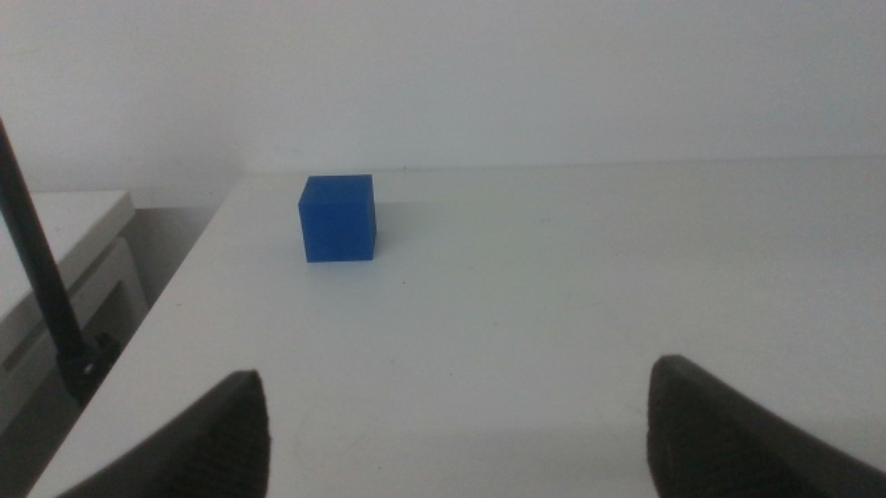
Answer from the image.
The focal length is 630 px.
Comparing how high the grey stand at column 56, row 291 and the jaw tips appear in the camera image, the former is higher.
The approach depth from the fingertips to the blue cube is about 34.9 cm.
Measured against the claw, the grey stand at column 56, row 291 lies left.
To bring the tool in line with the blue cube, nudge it left.
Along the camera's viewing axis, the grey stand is 45.5 cm out.
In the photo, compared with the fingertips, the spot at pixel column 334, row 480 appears lower.
